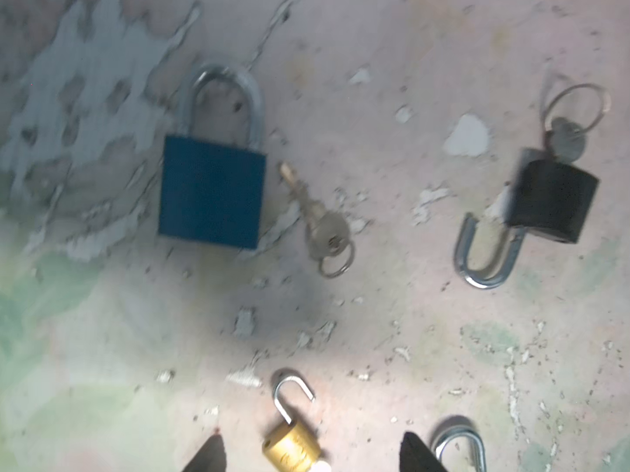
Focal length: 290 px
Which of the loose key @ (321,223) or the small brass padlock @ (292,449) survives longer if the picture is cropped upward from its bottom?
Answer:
The loose key
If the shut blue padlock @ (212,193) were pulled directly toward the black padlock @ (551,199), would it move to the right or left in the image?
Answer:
Right
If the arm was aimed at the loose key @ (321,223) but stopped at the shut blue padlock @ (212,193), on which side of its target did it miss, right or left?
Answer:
Left
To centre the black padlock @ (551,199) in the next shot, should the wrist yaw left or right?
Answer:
Right
